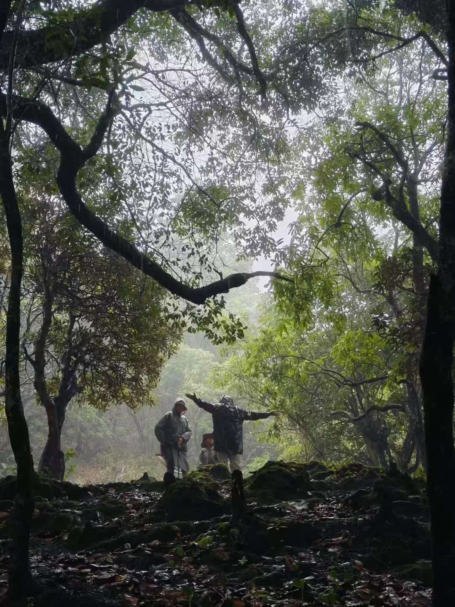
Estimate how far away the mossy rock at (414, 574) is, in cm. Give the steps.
Opposite edges: (391, 571), (432, 574)
True size ≈ 32.7 cm
Size in the image = √((432 − 391)² + (574 − 571)²) = 41 px
Focal length ≈ 530 px
Distance from the camera = focal length × true size / size in the image = 530 × 32.7 / 41 = 422.7 cm
